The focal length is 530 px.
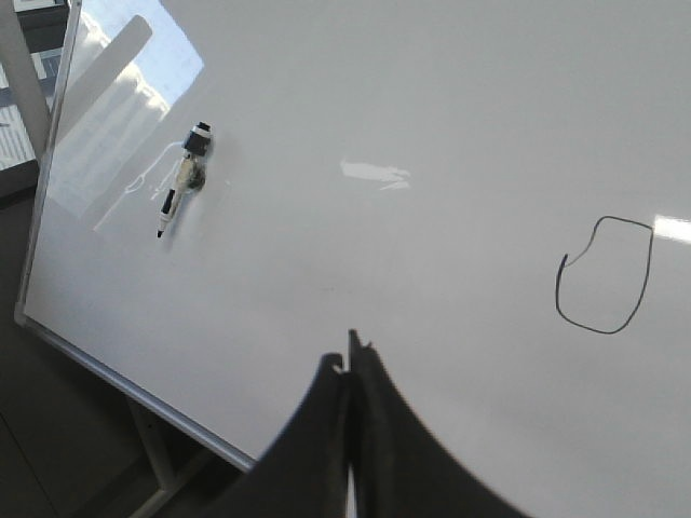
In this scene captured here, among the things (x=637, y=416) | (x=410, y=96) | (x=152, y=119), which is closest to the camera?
(x=637, y=416)

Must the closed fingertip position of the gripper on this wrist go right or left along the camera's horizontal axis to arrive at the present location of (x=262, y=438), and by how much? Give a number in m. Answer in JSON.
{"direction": "left", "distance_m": 0.084}

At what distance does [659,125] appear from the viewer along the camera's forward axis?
369 mm

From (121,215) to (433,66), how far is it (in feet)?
1.425

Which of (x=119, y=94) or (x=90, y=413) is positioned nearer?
(x=119, y=94)

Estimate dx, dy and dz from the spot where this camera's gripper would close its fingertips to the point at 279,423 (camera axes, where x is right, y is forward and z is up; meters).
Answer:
(-0.066, 0.417, -0.145)

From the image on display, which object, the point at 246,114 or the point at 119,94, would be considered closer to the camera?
the point at 246,114

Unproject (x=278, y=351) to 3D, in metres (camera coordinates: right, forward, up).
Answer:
(-0.064, 0.536, -0.105)

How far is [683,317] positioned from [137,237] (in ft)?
1.870

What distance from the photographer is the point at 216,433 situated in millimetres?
587

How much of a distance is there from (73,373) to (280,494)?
1.135m

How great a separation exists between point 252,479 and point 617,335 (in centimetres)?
36.6

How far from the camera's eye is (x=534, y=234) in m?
0.408

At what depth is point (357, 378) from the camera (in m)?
0.101

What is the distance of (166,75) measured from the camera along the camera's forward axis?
653 mm

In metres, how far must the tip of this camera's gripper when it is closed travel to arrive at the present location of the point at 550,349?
0.320

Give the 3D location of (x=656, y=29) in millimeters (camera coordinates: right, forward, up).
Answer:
(219, 373, 151)

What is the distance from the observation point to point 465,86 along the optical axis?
17.57 inches

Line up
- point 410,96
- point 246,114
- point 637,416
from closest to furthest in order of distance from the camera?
point 637,416, point 410,96, point 246,114

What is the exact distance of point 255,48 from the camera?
0.576 m

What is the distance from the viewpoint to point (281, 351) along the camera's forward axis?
0.534 metres

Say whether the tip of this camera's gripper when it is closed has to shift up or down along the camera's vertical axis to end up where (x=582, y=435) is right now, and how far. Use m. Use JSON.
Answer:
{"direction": "down", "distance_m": 0.101}

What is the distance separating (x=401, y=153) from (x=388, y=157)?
13mm

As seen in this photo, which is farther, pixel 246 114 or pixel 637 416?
pixel 246 114

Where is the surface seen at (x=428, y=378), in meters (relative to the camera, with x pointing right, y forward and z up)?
(0.072, 0.445, -0.110)

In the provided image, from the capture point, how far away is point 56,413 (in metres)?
1.056

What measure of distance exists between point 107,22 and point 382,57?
0.443 meters
